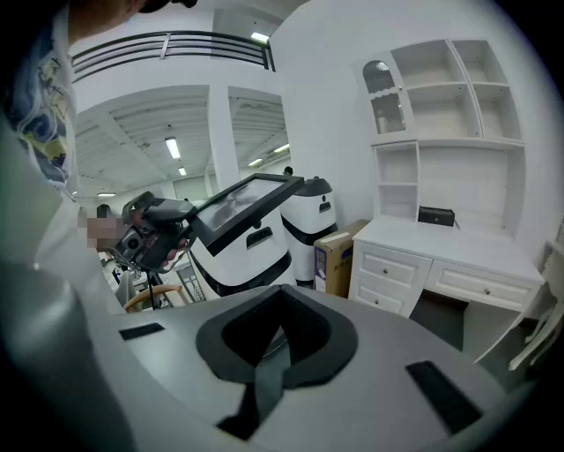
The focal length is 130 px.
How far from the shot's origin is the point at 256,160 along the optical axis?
380.1 cm

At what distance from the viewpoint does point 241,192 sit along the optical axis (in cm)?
18.9

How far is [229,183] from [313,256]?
3.148 feet

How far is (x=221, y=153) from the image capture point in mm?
1059

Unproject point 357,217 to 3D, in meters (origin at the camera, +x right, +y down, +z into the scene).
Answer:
(0.664, -0.054, 1.114)

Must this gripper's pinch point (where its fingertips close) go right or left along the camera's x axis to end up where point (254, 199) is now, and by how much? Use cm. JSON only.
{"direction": "left", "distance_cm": 3.0}

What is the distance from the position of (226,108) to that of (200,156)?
8.089 feet

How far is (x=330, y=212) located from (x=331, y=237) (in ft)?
0.950

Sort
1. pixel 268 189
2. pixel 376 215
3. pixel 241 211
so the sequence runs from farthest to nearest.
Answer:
pixel 376 215, pixel 268 189, pixel 241 211

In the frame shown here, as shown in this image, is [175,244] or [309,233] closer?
[175,244]

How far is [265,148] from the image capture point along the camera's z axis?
319.3 centimetres

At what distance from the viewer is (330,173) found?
1.194 metres

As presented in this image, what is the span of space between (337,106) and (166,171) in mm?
4172

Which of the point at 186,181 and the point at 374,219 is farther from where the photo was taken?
the point at 186,181

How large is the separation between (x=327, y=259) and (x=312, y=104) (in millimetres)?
1433

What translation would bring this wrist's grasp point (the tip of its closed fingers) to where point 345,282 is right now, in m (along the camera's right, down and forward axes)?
(0.434, 0.348, 0.718)

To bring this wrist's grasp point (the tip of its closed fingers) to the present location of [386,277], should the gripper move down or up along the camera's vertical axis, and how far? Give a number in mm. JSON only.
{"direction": "down", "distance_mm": 203}

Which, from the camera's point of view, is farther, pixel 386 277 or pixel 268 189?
pixel 386 277

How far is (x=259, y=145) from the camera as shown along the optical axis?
10.530ft

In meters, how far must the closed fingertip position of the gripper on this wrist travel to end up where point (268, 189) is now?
0.123

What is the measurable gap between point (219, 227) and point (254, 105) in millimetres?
2410

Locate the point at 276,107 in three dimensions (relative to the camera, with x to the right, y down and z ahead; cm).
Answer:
(-12.2, -191.7, 179.0)

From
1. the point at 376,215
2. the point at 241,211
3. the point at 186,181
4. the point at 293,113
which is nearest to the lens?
the point at 241,211

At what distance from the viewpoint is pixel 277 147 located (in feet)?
10.647

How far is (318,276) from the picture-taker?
838 mm

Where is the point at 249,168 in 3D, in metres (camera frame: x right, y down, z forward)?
(-1.093, -1.789, 4.061)

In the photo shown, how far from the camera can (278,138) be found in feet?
9.309
